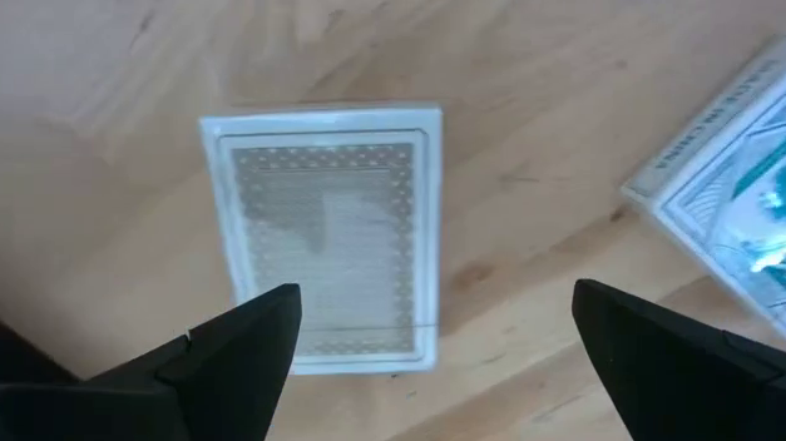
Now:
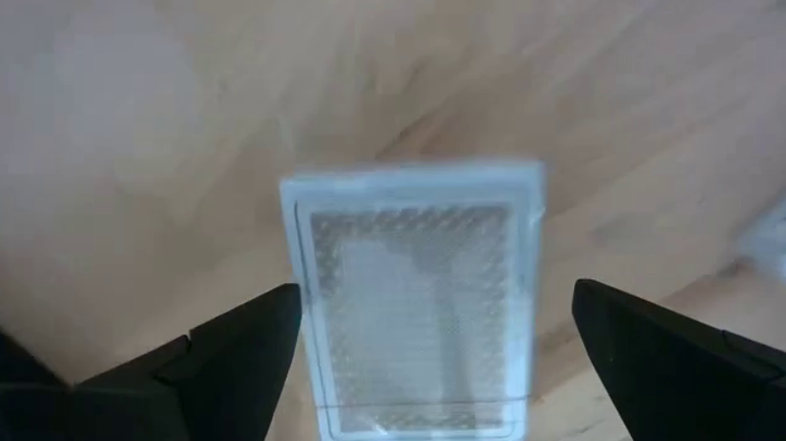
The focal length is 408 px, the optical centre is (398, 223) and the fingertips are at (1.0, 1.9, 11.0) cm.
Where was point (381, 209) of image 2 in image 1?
[296, 147]
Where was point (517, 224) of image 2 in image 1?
[420, 164]
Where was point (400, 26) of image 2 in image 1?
out of view
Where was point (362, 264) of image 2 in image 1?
[281, 199]
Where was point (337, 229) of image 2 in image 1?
[256, 165]
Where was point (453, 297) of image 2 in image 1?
[365, 230]
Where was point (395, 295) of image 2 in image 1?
[313, 228]
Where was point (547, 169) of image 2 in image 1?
[446, 113]
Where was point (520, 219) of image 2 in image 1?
[423, 159]
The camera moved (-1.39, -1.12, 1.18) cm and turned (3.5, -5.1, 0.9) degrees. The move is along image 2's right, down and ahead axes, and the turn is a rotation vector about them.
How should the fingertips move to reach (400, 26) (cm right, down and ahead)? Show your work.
Match in image 1: out of view, so can't triangulate
Depth by eye ≈ 11.1 cm
Right of the camera = (x − centre x) × depth / focal length = (400 − 398) × 11.1 / 408 = 0.1 cm
Down from the camera = (y − centre y) × depth / focal length = (26 − 223) × 11.1 / 408 = -5.4 cm
From the fingertips = (right, down, depth) − fingertips = (0.1, -5.4, 11.1) − (1.0, 1.9, 11.0) = (-0.9, -7.3, 0.1) cm
If I closed now, would that point be between the fingertips? no
